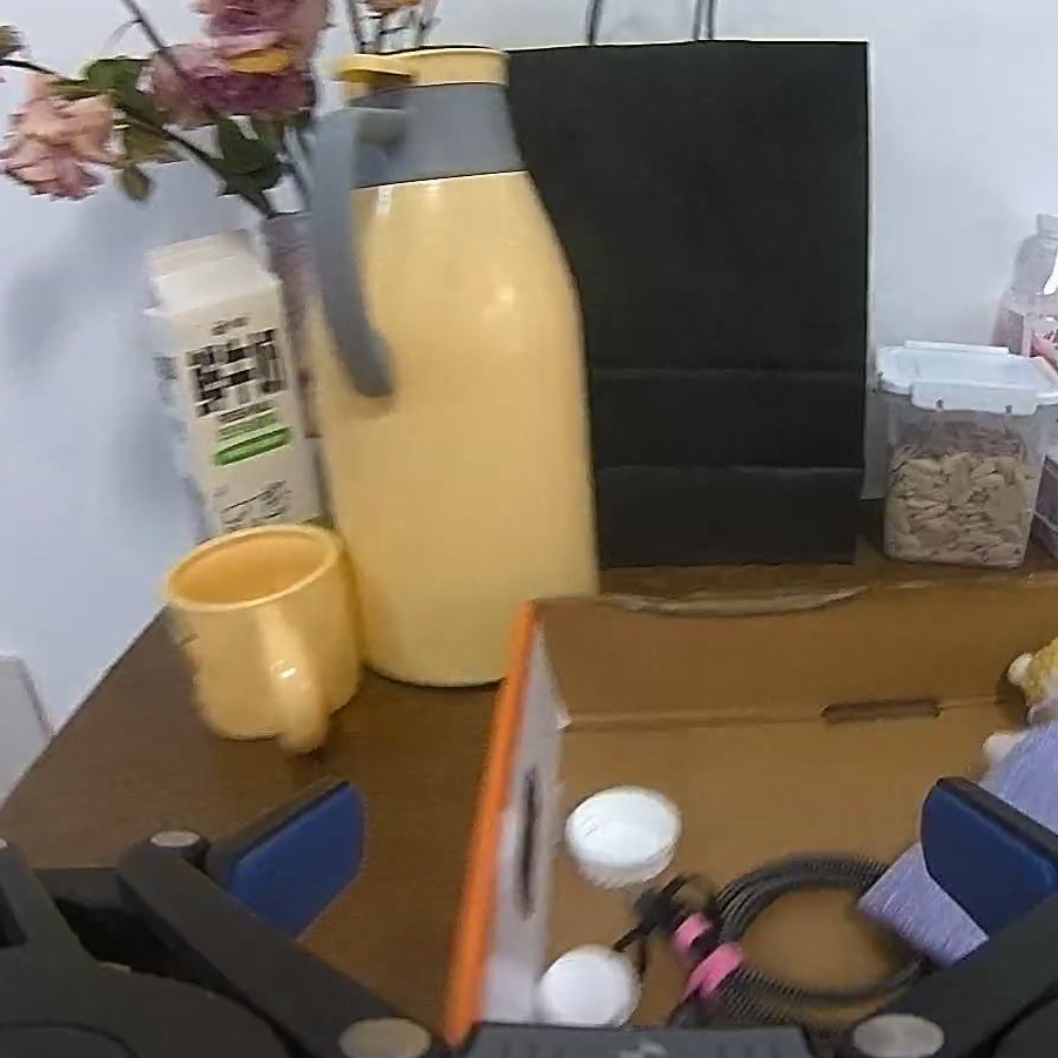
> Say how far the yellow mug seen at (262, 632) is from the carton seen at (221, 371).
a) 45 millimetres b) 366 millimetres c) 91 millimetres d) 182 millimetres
d) 182 millimetres
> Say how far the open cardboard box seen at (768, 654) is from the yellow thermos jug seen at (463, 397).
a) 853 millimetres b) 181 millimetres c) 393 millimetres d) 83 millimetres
b) 181 millimetres
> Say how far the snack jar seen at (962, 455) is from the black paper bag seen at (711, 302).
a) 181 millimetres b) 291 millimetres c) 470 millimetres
a) 181 millimetres
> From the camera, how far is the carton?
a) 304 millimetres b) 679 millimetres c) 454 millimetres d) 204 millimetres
c) 454 millimetres
